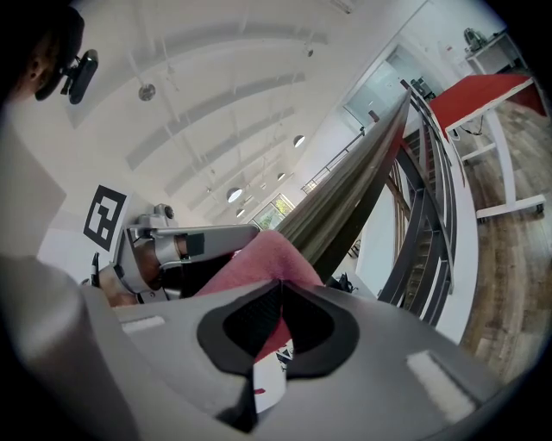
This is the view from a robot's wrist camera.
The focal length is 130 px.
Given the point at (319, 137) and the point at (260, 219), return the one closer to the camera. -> The point at (319, 137).
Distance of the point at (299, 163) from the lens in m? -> 6.01 m.
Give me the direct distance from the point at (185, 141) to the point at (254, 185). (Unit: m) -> 3.65 m.
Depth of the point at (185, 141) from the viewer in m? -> 2.13 m.
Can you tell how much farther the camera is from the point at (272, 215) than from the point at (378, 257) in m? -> 4.69 m.
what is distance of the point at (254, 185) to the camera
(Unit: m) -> 5.69 m.
